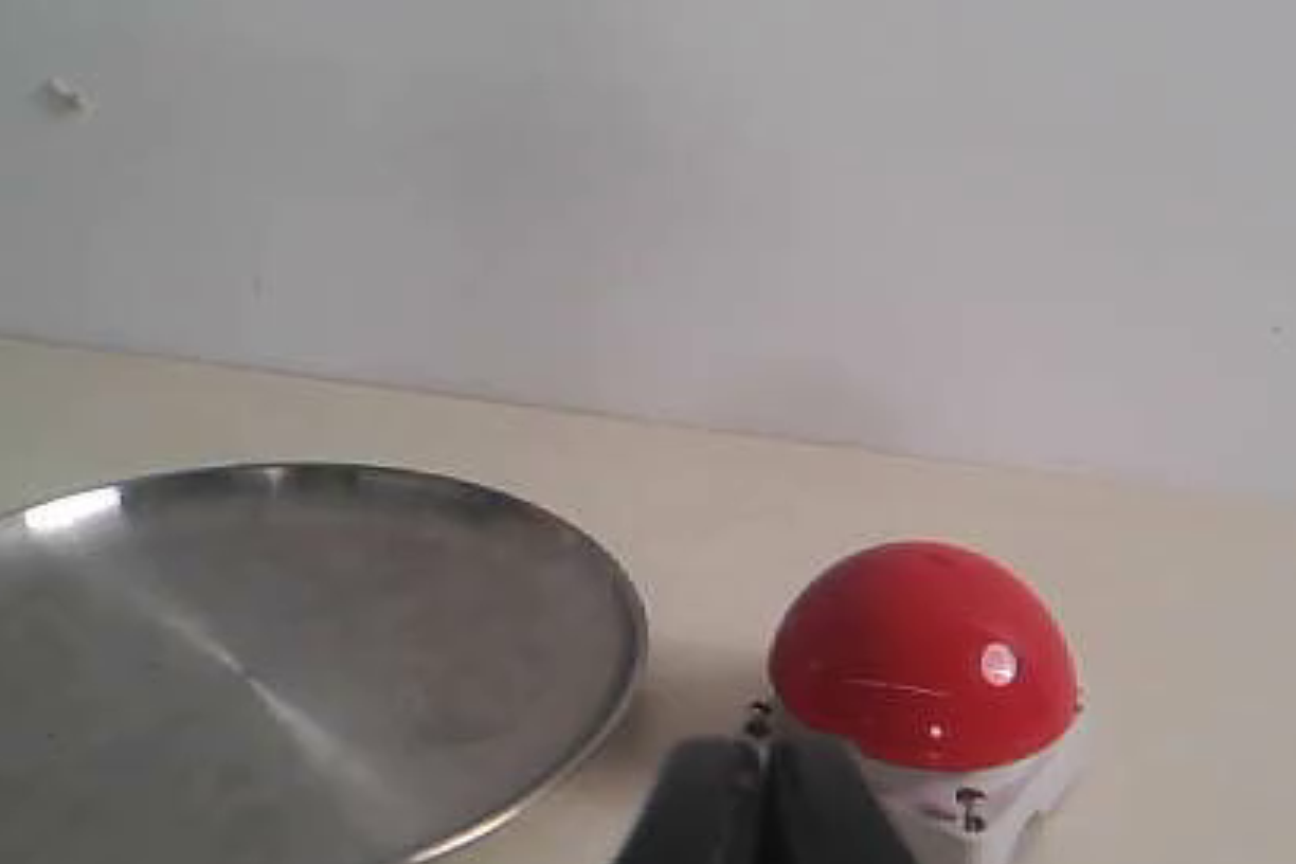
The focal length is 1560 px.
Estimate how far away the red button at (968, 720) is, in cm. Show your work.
Actual size: about 9.9 cm
Edge pixels: (824, 573), (1054, 807)
Apparent size = sqrt((1054 - 824)^2 + (807 - 573)^2) = 328 px
Depth = focal length * actual size / apparent size = 1560 * 9.9 / 328 = 47.1 cm
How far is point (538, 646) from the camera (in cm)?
53.2
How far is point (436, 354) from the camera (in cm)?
74.1
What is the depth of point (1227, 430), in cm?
69.0
